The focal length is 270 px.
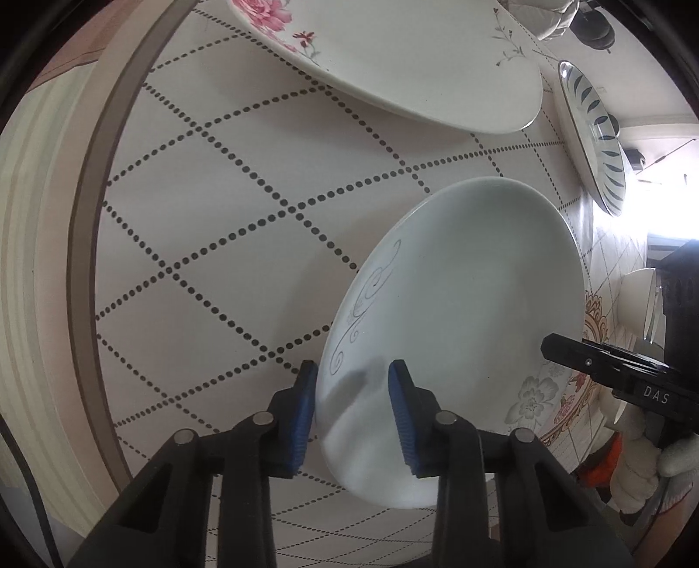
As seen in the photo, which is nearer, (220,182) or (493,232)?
(220,182)

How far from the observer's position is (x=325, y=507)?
0.148 m

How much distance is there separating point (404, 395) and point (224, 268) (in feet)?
0.293

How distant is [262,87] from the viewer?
93 millimetres

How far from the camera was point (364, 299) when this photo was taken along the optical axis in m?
0.107

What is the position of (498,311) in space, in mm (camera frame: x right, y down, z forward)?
(94, 9, 152)

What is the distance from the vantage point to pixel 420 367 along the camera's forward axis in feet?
0.462

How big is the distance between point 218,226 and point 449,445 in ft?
0.386

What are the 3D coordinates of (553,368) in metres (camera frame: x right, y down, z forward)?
(0.159, 0.056, 0.161)

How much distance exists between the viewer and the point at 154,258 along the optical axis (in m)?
0.095

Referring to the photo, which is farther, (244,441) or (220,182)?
(220,182)

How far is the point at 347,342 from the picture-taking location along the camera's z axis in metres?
0.108

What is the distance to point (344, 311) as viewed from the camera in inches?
3.94

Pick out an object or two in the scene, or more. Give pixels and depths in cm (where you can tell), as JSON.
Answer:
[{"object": "white bowl", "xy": [635, 297]}, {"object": "pale plate", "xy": [459, 306], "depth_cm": 14.2}]

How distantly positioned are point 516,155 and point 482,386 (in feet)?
0.536

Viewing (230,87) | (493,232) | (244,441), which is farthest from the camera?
(493,232)

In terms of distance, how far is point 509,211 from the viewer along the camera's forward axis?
123 millimetres

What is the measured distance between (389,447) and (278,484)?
7.5cm
